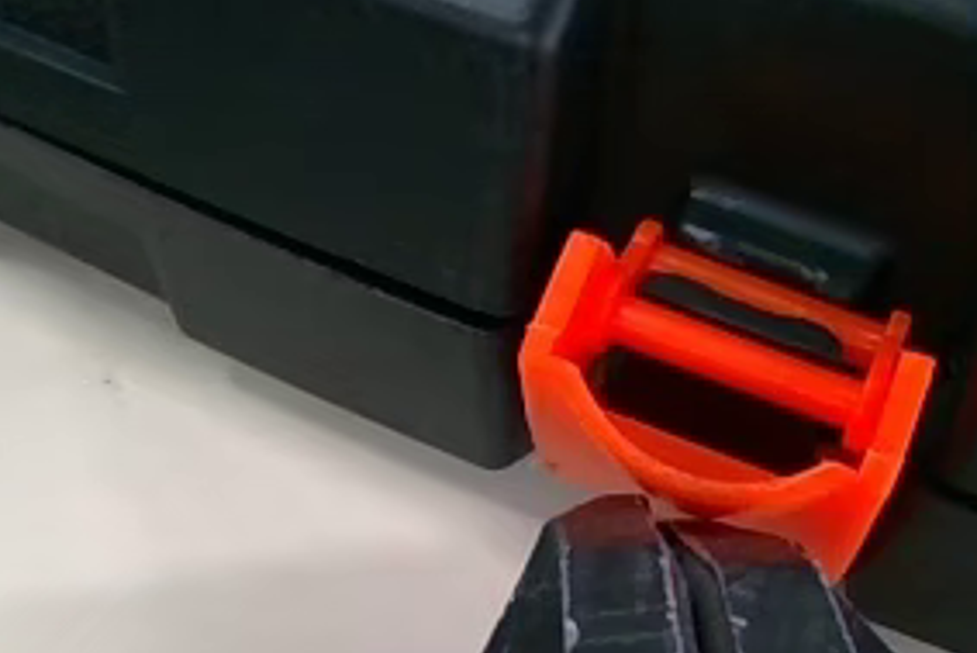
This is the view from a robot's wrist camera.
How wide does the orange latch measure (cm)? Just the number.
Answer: 1.9
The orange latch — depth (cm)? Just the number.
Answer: 10.1
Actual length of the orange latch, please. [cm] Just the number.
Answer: 2.8
